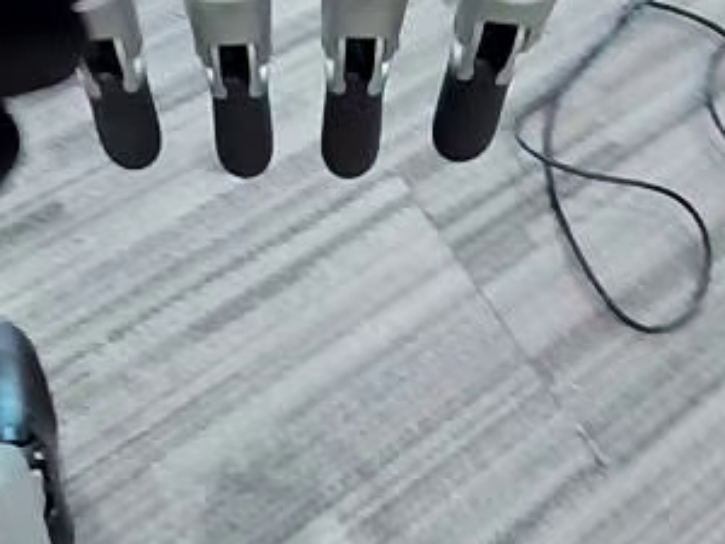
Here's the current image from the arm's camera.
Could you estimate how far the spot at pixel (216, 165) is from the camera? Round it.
65 centimeters from the camera.
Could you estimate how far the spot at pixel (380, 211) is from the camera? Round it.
67 centimeters from the camera.
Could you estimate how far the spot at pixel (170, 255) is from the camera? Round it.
62 centimeters from the camera.
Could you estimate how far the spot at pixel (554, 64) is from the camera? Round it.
76 centimeters from the camera.
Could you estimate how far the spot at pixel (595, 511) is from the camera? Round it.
61 centimeters from the camera.
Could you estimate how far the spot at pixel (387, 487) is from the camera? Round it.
59 centimeters from the camera.
